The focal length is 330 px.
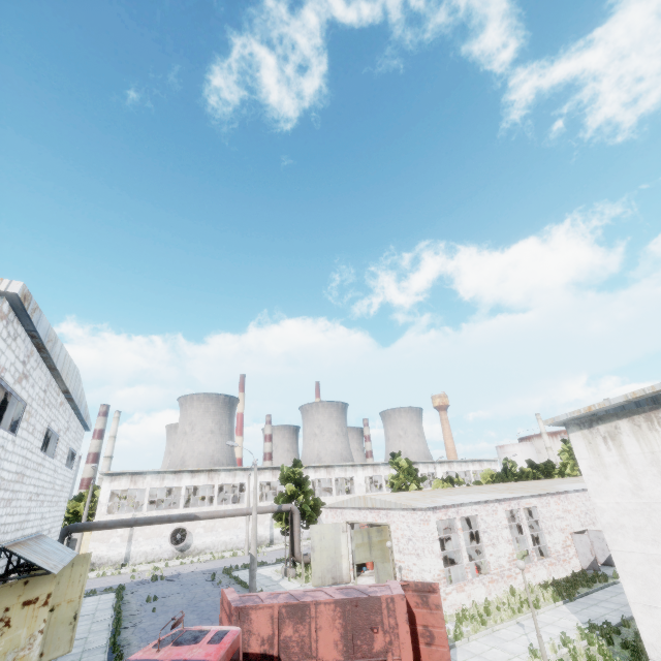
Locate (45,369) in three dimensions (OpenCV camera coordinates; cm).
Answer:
(-1033, 141, 1200)

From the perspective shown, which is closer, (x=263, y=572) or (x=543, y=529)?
(x=543, y=529)

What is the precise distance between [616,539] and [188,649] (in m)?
12.9

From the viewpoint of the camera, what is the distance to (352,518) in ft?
82.6

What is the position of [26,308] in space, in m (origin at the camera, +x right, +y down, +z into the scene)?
(-7.86, -0.57, 8.54)

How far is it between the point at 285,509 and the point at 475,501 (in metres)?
16.3

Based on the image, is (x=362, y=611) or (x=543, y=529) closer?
(x=362, y=611)

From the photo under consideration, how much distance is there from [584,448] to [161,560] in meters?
45.4

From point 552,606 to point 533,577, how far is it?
4.29 metres

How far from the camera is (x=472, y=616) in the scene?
15.8 metres

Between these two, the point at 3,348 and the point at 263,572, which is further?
the point at 263,572

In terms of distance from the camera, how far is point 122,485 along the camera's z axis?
39.8m

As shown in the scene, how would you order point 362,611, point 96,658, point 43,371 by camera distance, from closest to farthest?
point 362,611 < point 43,371 < point 96,658

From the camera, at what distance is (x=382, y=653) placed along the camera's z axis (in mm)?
10016

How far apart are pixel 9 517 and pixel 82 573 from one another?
787 centimetres

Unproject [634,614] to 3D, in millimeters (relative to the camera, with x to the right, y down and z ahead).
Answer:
(9182, 8558, 9977)

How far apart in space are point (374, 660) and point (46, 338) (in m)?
14.2

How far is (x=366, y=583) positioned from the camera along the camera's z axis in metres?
23.8

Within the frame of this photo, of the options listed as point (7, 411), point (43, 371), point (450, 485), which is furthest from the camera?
point (450, 485)

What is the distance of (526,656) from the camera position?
12.8 meters

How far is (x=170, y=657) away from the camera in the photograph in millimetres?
7586

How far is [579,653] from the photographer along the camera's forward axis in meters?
12.5

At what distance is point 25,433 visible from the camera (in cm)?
1102
